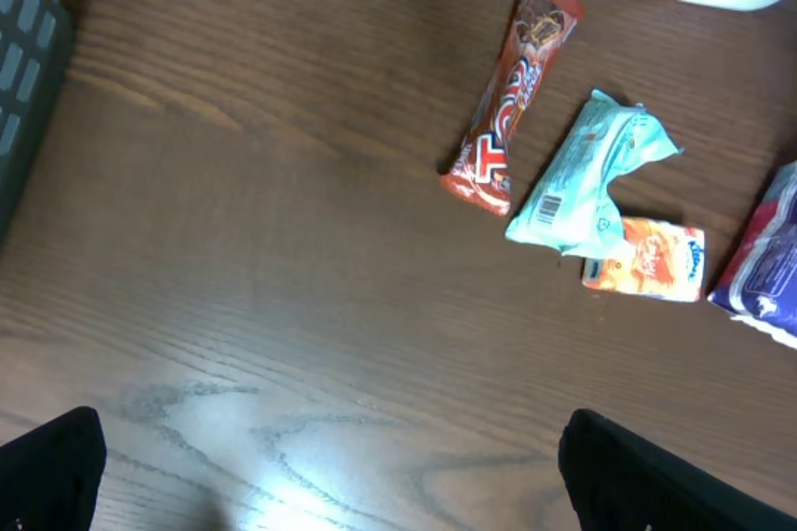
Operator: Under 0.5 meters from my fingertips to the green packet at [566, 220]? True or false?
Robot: true
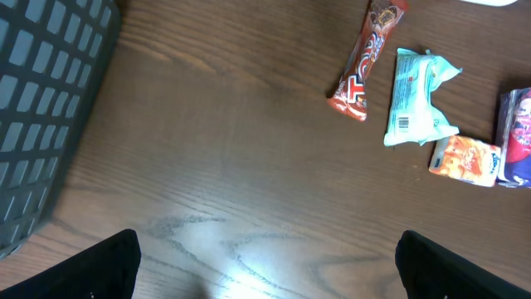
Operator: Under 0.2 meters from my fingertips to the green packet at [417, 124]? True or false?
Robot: false
